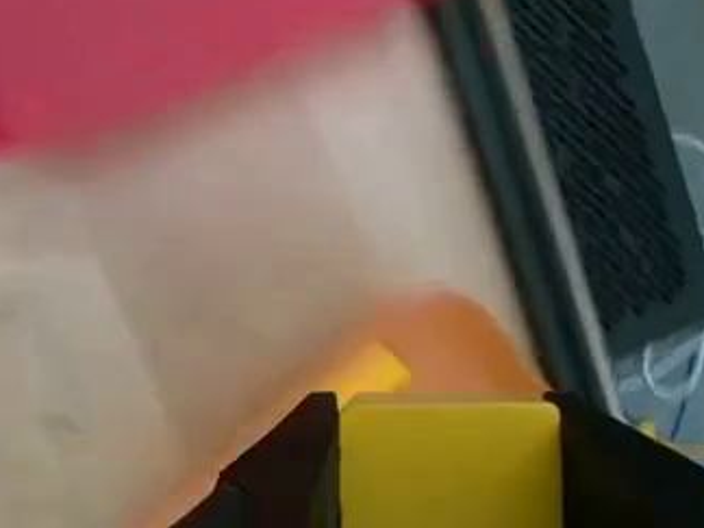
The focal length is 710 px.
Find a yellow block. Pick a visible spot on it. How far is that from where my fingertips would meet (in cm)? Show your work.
Where the fingertips would meet: at (447, 419), depth ≈ 10.9 cm
Yellow block: at (450, 461), depth ≈ 9.0 cm
Forward = object depth − fingertip depth = 9.0 − 10.9 = -1.9 cm
Right of the fingertips ≈ -0.1 cm
Down from the fingertips ≈ 0.2 cm
Total distance = √(forward² + right² + down²) = √((-1.9)² + (-0.1)² + 0.2²) = 1.9 cm
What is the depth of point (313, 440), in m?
0.085
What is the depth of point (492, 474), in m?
0.090
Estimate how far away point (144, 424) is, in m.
0.290
